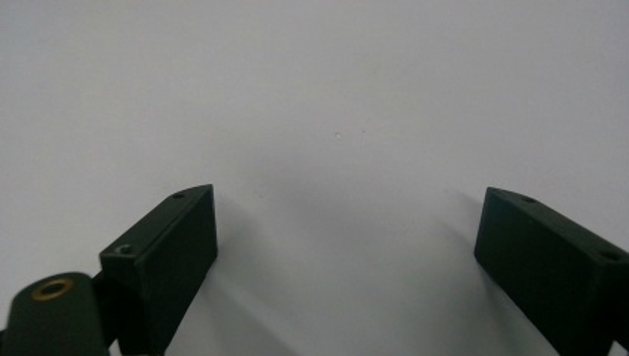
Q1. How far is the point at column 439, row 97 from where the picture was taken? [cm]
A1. I'd say 13.2 centimeters.

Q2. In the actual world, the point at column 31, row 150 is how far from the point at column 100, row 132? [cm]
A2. It's about 2.4 centimeters.

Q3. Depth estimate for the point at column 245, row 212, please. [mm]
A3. Approximately 108 millimeters.

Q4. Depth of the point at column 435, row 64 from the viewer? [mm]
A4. About 140 millimeters.

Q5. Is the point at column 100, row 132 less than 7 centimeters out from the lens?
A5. nope

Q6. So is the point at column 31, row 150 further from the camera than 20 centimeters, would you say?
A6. nope

